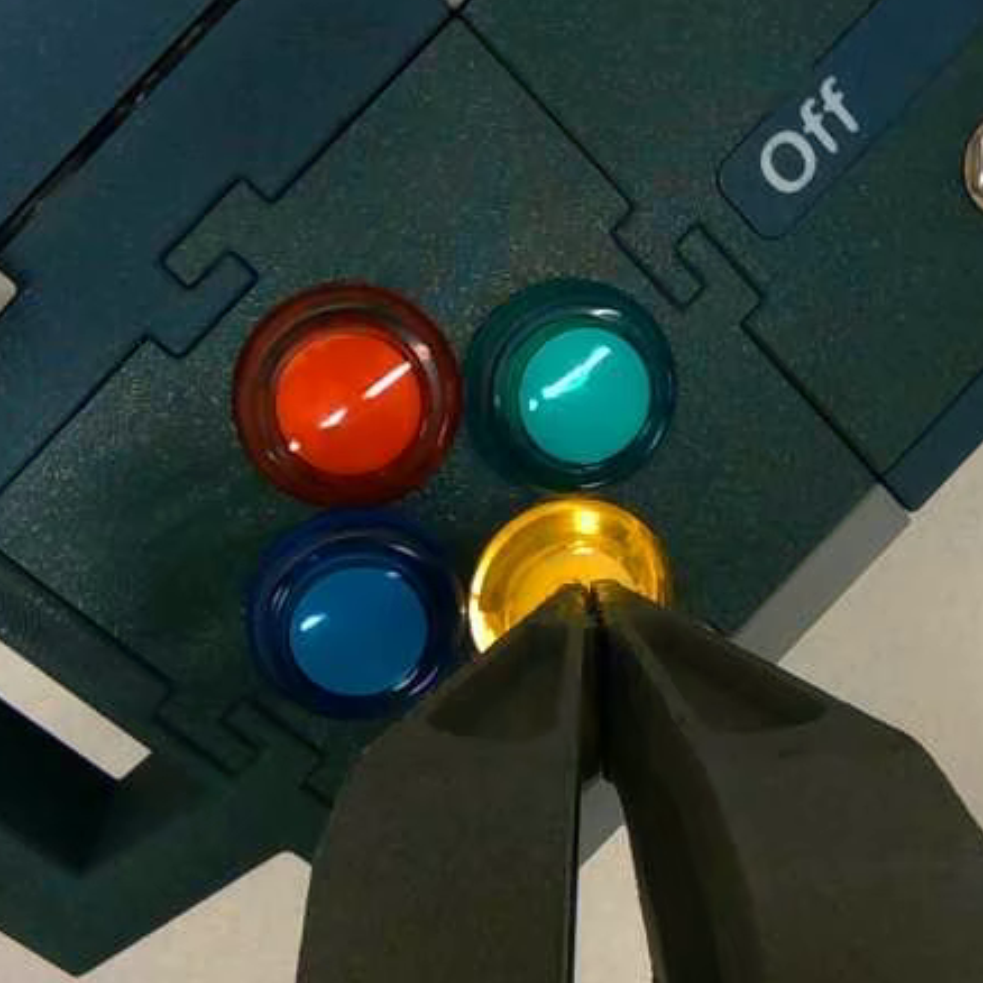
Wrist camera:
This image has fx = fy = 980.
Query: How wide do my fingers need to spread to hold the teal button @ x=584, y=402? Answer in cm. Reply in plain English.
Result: Best guess: 1.9 centimeters.
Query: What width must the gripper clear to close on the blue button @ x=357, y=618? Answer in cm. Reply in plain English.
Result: Best guess: 2.0 centimeters.
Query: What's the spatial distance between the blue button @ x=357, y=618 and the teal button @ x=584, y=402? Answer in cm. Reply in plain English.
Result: I'd say 4.5 centimeters.
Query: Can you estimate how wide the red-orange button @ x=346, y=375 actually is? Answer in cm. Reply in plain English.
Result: 2.0 centimeters or so.
